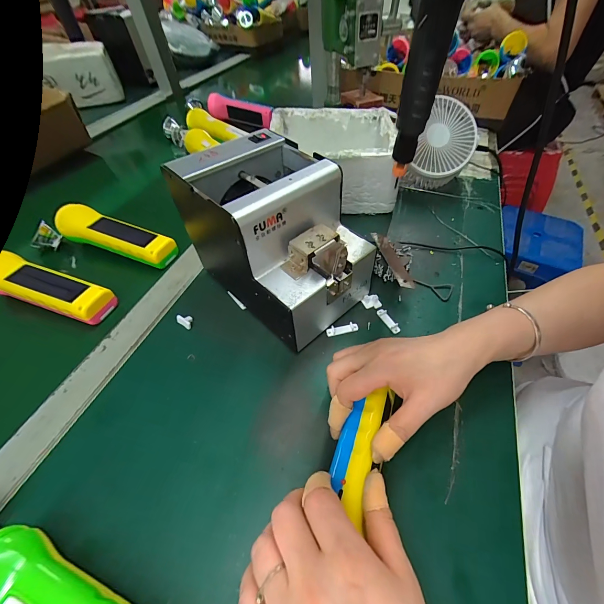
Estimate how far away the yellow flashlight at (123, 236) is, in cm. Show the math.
Endpoints: (54, 215), (176, 255)
Real size ≈ 17.4 cm
Size in pixels = √((176 − 54)² + (255 − 215)²) = 128 px
Focal length ≈ 300 px
Depth = focal length × real size / size in pixels = 300 × 17.4 / 128 = 40.8 cm
